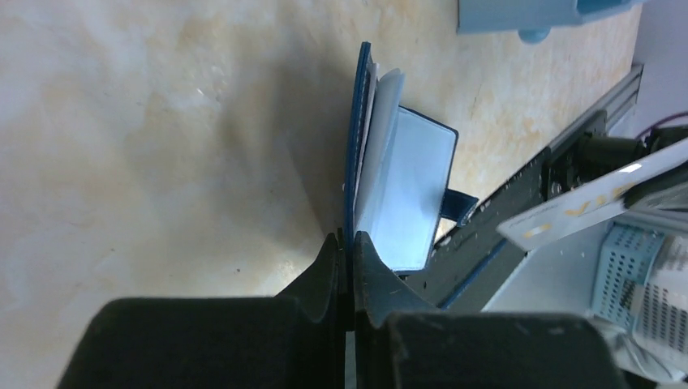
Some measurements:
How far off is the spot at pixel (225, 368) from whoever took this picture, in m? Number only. 0.031
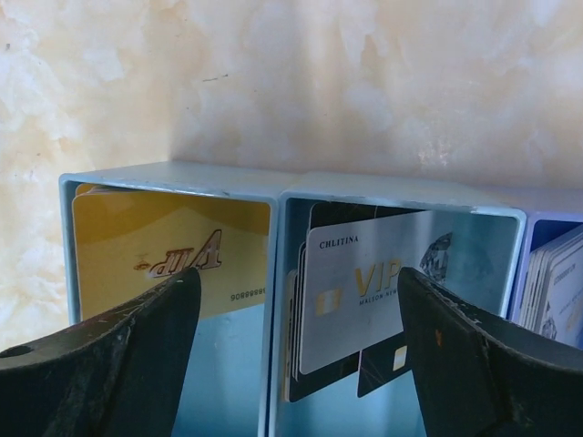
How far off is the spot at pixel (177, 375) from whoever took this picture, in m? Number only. 0.121
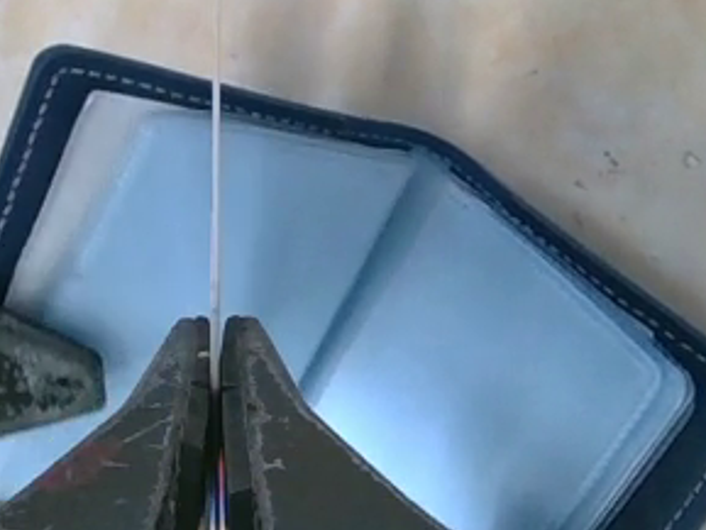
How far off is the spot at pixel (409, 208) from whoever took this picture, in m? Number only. 0.206
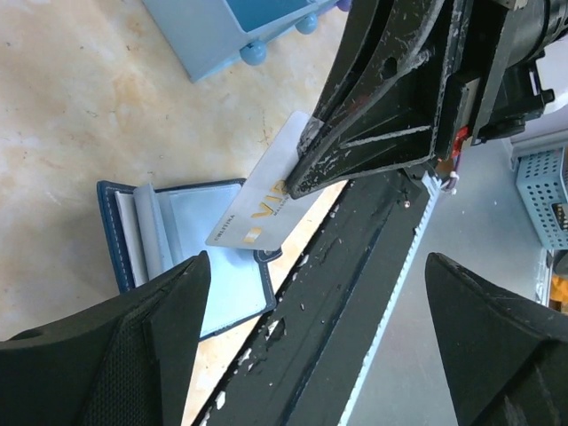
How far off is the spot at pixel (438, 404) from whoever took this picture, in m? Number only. 0.433
